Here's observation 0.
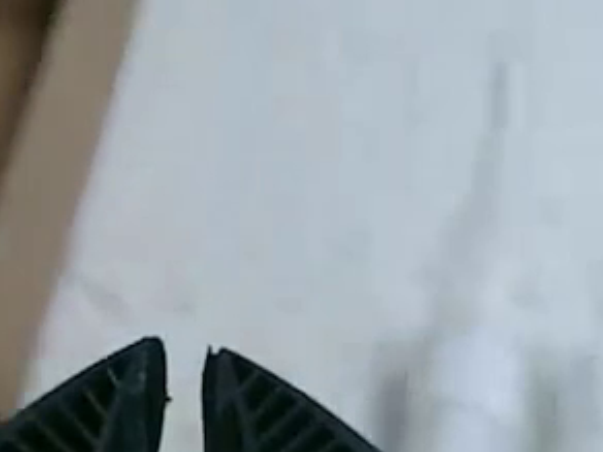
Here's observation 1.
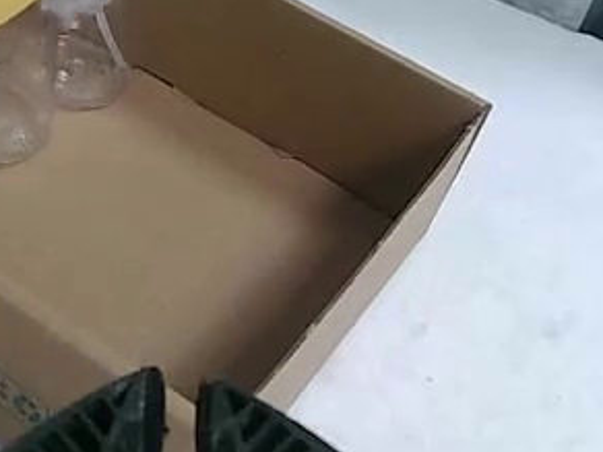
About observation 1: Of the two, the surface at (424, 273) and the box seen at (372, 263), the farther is the surface at (424, 273).
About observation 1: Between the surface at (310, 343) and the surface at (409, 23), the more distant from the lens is the surface at (409, 23).
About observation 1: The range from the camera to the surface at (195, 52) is 34.0 centimetres.
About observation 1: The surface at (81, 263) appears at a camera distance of 28.7 centimetres.
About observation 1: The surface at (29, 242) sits 28.6 centimetres from the camera.
